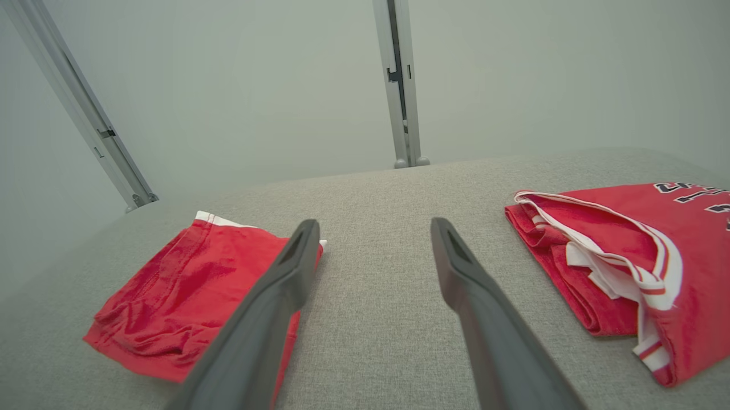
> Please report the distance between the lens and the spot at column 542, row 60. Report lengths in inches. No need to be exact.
27 in.
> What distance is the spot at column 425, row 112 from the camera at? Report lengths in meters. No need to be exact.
0.80 m.
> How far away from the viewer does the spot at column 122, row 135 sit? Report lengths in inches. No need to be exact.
39 in.
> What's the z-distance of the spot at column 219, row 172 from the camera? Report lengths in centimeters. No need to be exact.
101 cm.
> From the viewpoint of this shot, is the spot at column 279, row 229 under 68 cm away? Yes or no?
Yes.
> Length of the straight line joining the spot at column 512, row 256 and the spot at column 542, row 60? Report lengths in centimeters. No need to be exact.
65 cm.
